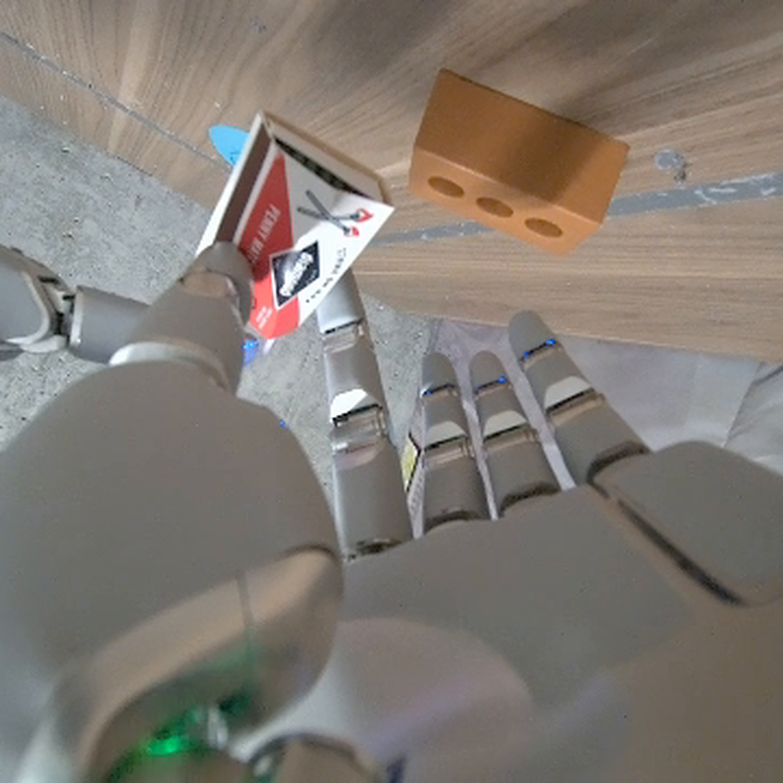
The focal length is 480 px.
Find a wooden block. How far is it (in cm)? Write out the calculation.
Location: (520, 162)
Edges: (420, 130), (610, 206)
Apparent size = √((610 − 420)² + (206 − 130)²) = 205 px
Actual size ≈ 10.0 cm
Distance = focal length × actual size / apparent size = 480 × 10.0 / 205 = 23.4 cm
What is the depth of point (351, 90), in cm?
28.4
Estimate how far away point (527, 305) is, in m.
0.56
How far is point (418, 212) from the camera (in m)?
0.42
